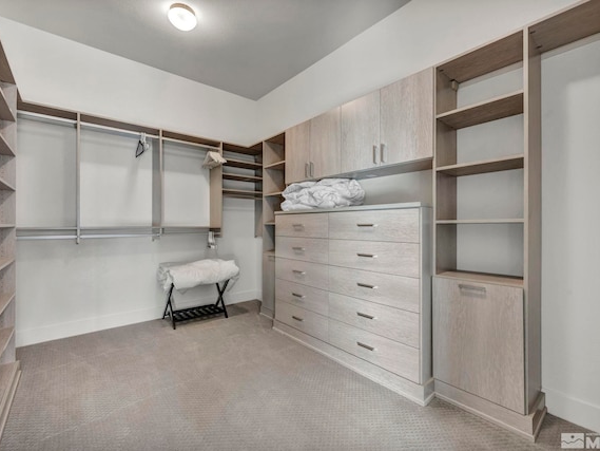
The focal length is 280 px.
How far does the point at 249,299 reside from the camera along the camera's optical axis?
3913 mm

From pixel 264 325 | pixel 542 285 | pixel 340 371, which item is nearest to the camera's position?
pixel 542 285

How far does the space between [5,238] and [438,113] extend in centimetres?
301

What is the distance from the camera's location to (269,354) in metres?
2.36

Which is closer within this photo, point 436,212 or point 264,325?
point 436,212

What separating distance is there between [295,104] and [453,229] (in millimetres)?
2357

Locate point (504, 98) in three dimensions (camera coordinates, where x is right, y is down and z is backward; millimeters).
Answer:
(1098, -682, -1570)

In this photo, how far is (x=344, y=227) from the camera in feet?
7.22

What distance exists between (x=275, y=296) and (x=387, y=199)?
1446 mm

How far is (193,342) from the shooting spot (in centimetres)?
254

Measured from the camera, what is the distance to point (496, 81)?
1880mm

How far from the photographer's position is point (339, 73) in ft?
9.57

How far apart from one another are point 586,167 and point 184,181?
3392 millimetres

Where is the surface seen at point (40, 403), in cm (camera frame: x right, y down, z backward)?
(-156, 107, -162)

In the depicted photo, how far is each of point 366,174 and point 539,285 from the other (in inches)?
53.9

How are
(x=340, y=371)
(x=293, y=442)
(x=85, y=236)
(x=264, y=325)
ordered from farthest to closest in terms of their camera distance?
(x=264, y=325) > (x=85, y=236) > (x=340, y=371) > (x=293, y=442)

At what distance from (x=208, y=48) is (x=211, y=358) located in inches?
115

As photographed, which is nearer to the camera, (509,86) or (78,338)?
(509,86)

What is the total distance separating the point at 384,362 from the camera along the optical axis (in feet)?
6.34

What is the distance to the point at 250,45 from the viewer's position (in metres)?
2.81

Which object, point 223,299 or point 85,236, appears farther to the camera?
point 223,299

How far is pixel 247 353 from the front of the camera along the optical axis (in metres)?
2.36

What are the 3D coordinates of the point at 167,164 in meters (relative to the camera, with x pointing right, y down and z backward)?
(-1.53, -0.70, -3.16)
